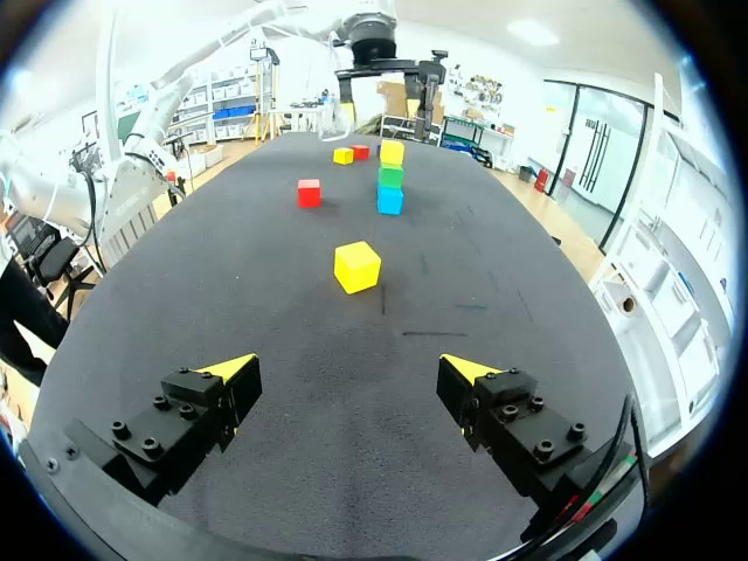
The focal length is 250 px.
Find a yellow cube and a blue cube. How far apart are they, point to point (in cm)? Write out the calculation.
Yellow cube: at (357, 262), depth ~ 20.4 cm
Blue cube: at (390, 198), depth ~ 32.1 cm
Difference in the image plane ~ 10.2 cm
Depth difference = 32.1 - 20.4 = 11.7 cm
Straight-line distance = sqrt(difference in the image plane**2 + depth difference**2) = sqrt(10.2**2 + 11.7**2) = 15.5 cm
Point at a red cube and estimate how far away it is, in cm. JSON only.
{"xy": [310, 189], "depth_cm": 31.9}
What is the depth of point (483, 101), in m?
3.09
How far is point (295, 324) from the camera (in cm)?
18.6
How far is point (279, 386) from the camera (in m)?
0.15
